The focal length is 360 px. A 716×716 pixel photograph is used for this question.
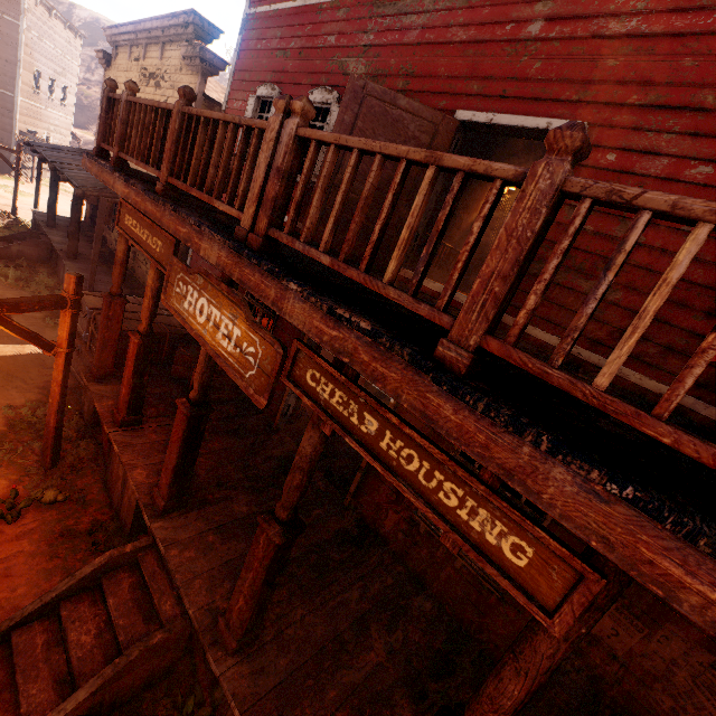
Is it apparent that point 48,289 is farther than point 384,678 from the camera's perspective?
Yes

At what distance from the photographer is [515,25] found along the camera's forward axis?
15.1 ft

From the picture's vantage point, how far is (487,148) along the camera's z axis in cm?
761

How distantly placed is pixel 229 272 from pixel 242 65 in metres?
8.90

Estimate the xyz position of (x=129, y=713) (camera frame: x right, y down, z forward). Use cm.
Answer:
(-235, 365, 368)

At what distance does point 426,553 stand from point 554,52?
6.81 m

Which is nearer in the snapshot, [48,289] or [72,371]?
[72,371]

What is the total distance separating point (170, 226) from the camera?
355cm

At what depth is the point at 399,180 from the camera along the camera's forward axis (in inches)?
79.0

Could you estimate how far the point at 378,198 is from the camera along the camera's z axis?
17.4ft

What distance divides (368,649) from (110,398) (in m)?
5.85

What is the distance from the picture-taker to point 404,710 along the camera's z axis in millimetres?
3820

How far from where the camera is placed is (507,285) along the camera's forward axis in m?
1.58

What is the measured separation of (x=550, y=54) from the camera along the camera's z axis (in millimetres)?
4324

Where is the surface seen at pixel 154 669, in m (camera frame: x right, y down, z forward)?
(-2.18, 3.34, 3.84)

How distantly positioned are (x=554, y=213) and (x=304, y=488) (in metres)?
2.77

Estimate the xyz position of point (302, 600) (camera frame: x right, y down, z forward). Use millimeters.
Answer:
(-694, 3037, 4488)

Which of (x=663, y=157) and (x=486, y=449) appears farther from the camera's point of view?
(x=663, y=157)

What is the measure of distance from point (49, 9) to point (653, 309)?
38.8 meters

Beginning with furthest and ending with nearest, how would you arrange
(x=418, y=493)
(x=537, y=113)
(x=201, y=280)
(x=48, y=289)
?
(x=48, y=289) → (x=537, y=113) → (x=201, y=280) → (x=418, y=493)

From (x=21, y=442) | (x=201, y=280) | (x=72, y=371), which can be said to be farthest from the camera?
(x=72, y=371)

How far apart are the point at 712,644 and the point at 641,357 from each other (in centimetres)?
278

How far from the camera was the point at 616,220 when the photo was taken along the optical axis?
3891 millimetres
